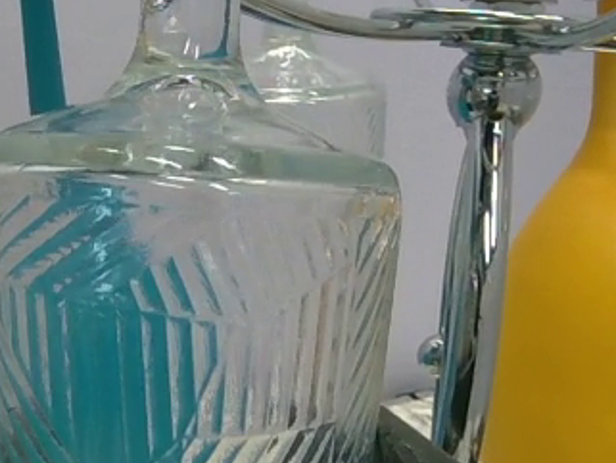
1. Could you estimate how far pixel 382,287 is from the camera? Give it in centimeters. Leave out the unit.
11
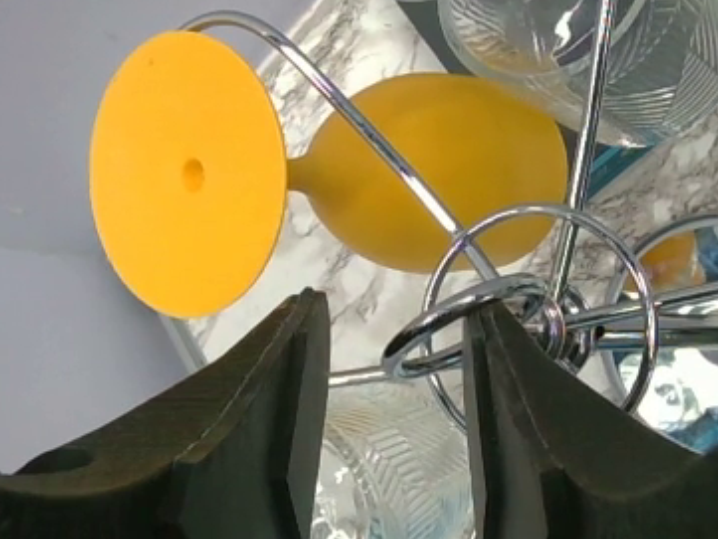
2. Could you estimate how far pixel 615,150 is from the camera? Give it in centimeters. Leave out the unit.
44
